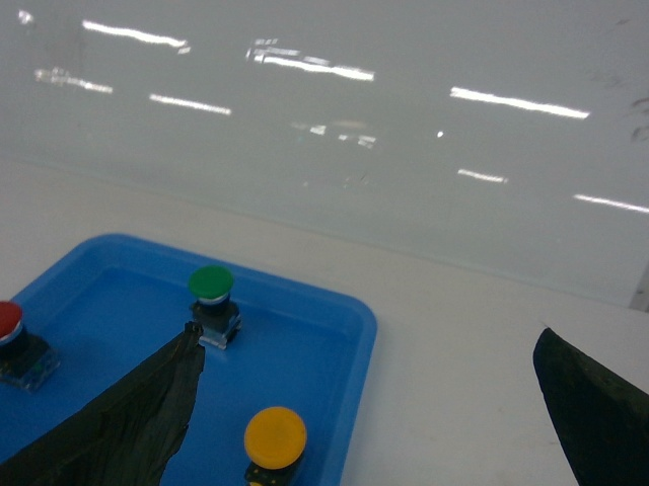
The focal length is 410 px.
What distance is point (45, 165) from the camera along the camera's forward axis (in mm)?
616

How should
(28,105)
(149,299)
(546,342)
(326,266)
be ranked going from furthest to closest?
1. (28,105)
2. (326,266)
3. (149,299)
4. (546,342)

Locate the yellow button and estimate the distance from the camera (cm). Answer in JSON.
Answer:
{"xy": [276, 438], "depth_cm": 25.4}

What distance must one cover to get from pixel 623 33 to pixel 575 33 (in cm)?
4.6

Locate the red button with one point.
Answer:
(8, 318)

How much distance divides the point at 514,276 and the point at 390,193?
0.191 meters

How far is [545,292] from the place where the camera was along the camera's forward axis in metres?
0.495

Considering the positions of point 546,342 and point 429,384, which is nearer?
point 546,342

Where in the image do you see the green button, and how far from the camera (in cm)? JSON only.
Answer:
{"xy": [212, 281], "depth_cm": 34.8}

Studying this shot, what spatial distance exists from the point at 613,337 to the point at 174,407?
50.5 cm

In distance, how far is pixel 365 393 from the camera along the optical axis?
365 mm

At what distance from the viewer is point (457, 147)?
0.491 m

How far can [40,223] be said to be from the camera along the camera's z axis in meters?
0.511

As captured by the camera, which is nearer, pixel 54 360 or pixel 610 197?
pixel 54 360

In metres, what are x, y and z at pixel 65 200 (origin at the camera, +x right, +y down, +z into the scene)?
(-0.357, -0.072, 0.552)

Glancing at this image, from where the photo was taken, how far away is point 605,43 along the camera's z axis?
432 mm

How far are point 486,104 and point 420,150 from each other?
8.9cm

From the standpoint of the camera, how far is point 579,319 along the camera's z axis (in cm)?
46.8

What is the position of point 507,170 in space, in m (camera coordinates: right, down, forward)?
(0.212, -0.100, 0.489)

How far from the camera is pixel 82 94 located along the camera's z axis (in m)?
0.579
